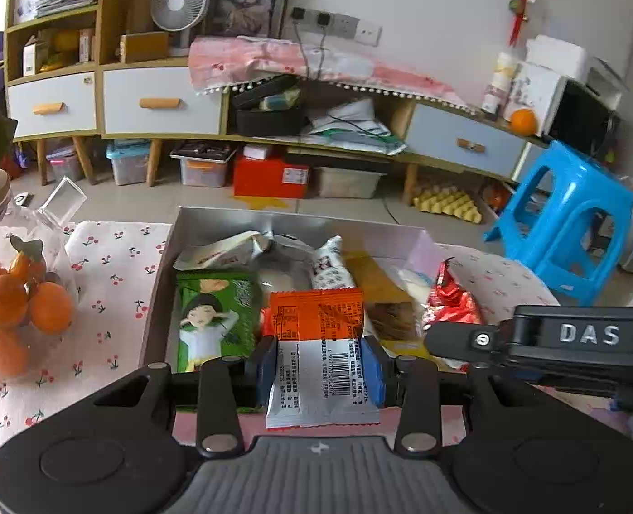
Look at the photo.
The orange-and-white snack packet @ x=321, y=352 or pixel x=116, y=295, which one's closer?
The orange-and-white snack packet @ x=321, y=352 is nearer.
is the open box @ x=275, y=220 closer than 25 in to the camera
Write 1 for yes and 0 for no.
1
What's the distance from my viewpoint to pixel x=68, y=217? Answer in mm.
212 mm from the camera.
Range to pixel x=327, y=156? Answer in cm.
Around 97 cm.
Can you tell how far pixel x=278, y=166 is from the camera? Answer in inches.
Approximately 38 in.
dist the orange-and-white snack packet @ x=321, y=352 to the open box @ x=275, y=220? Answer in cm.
That's roughly 19 cm.
